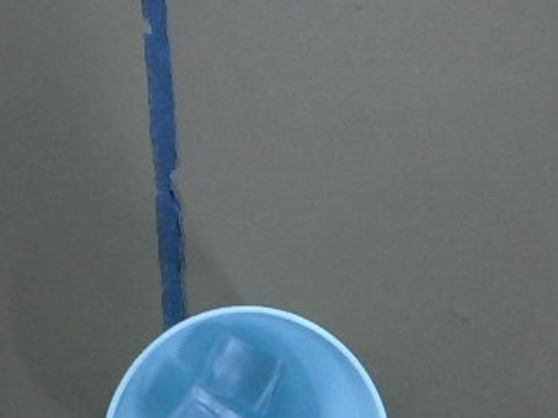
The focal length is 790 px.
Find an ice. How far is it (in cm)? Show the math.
Pixel: (240, 376)
Endpoints: (210, 360), (271, 390)
Span in the image = √((271 - 210)² + (390 - 360)²) = 68 px
True span ≈ 2.4 cm
Distance = focal length · true span / span in the image = 790 · 2.4 / 68 = 27.9 cm
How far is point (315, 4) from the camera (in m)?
0.31
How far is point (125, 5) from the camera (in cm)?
30.4
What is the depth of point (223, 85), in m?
0.30
